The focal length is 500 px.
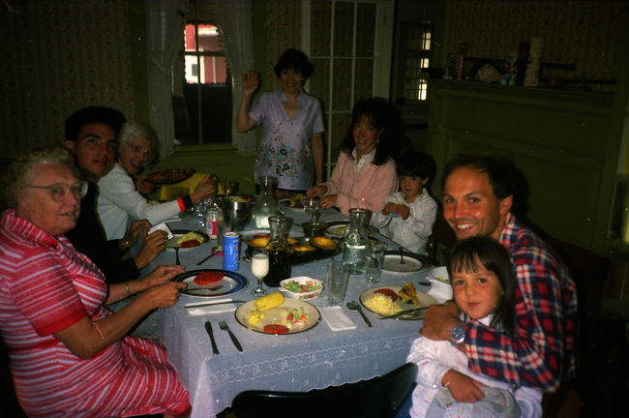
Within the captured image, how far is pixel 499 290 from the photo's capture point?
56.4 inches

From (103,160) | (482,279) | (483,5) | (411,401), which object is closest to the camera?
(482,279)

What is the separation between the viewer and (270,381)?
4.91 feet

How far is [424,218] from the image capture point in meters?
2.78

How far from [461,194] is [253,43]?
148 inches

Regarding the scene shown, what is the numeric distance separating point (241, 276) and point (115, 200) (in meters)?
1.09

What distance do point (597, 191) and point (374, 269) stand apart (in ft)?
7.27

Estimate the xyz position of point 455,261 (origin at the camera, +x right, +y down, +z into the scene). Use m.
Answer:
(0.42, 0.16, 1.47)

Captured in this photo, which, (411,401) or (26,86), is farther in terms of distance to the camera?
(26,86)

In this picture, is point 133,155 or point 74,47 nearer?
point 133,155

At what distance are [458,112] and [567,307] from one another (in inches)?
132

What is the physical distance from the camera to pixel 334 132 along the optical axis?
541 cm

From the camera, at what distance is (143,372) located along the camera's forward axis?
178cm

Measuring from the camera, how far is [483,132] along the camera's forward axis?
14.0ft

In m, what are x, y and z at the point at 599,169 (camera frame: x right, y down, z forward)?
(1.93, -0.27, 3.37)

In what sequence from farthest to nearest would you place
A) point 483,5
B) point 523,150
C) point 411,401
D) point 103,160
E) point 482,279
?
point 483,5 > point 523,150 > point 103,160 > point 411,401 > point 482,279

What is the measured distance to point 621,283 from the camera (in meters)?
3.37

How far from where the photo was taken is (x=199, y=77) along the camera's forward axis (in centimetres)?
500

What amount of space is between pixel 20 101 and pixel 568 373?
4620 millimetres

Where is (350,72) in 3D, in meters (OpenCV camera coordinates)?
(0.39, -1.46, 5.28)

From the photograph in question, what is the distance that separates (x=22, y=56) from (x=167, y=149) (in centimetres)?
142

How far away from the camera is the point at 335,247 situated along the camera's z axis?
227 cm

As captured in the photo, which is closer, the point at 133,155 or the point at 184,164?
the point at 133,155
